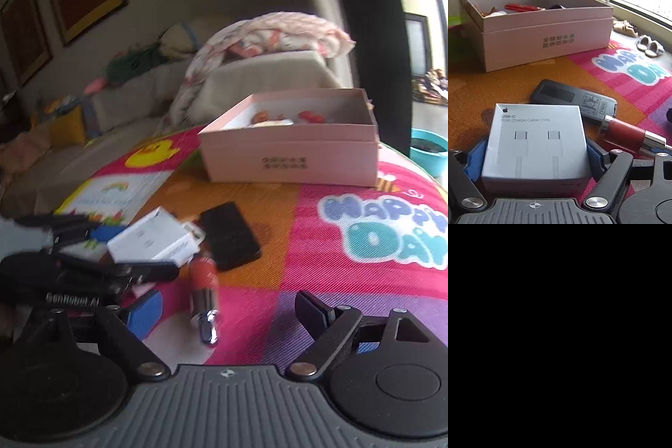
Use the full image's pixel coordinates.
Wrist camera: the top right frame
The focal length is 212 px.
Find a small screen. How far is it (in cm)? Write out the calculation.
Location: (570, 96)
Edges: (534, 90), (616, 114)
Span in the image = sqrt((616 - 534)^2 + (114 - 90)^2) = 85 px
Actual span: about 8.6 cm
Distance = focal length * actual span / span in the image = 212 * 8.6 / 85 = 21.4 cm
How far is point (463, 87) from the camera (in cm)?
22.7
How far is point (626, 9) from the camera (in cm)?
202.8
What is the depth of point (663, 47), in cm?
171.3
